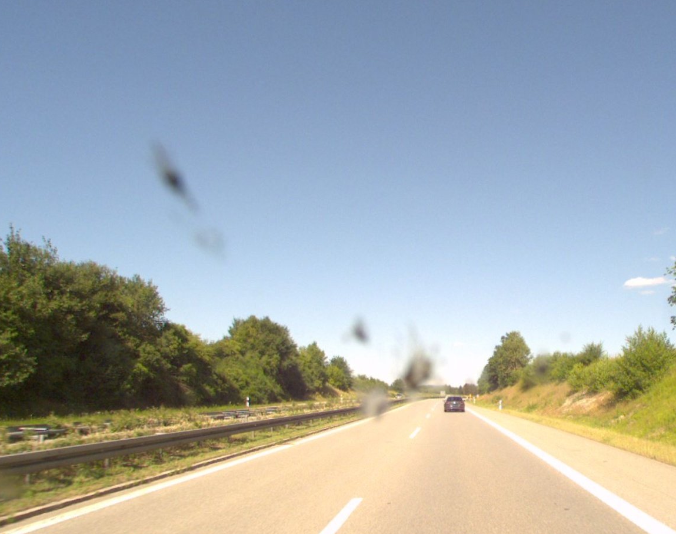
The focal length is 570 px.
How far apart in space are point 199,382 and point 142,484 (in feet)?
150

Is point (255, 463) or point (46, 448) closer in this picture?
point (46, 448)

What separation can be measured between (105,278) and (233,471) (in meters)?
35.1

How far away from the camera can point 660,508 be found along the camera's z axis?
6.25m

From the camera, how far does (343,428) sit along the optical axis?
84.9 ft

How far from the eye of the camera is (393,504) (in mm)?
7503

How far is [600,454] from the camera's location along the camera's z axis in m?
12.1

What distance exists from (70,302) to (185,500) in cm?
3135

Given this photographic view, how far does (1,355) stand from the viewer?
99.9ft

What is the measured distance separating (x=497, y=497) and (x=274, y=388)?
6588 cm

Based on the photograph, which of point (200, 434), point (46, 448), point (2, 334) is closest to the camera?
point (46, 448)

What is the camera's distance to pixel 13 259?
36.4 m

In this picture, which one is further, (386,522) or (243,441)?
(243,441)

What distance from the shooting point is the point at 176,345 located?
166 ft

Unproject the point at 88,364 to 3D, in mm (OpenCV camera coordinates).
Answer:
(-15468, 6378, 39382)

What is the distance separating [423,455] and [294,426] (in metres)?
11.4

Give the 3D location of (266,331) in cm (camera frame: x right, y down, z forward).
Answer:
(-901, 869, 7845)

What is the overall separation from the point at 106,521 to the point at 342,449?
29.8ft

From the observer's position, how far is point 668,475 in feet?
28.3

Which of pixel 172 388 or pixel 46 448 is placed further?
pixel 172 388

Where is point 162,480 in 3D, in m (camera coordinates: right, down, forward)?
(-3.23, 3.95, 10.90)

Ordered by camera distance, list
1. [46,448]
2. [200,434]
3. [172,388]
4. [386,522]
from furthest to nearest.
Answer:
[172,388], [200,434], [46,448], [386,522]

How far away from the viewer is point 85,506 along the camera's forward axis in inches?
337
